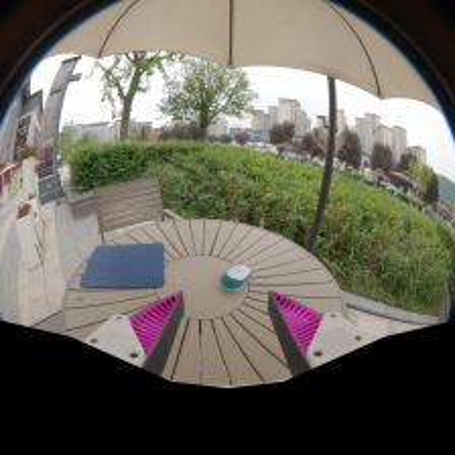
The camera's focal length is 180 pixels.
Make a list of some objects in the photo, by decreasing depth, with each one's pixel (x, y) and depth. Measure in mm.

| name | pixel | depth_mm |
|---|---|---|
| wooden slatted chair | [133, 202] | 1027 |
| dark blue mouse pad | [135, 265] | 449 |
| teal and white computer mouse | [234, 279] | 416 |

